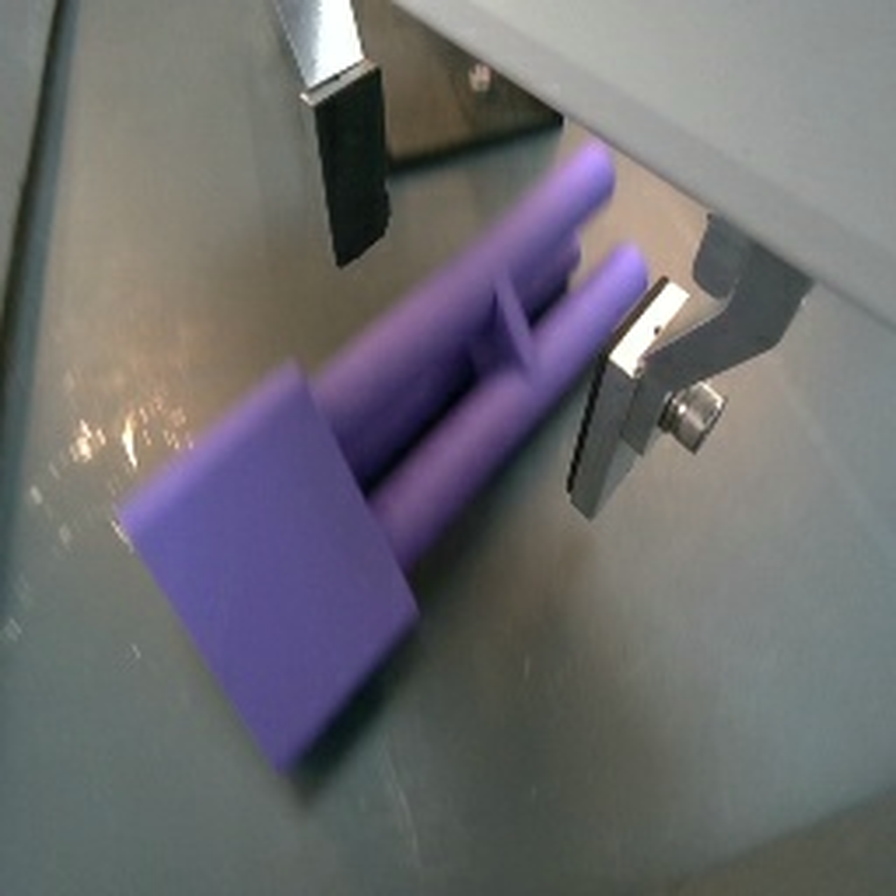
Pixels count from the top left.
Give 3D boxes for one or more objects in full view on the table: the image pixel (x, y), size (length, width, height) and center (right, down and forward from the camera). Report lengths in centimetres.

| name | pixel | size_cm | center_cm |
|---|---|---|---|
| purple plastic object | [260, 540] | [3.9, 3.8, 5.5] | [-3.3, 2.5, 12.1] |

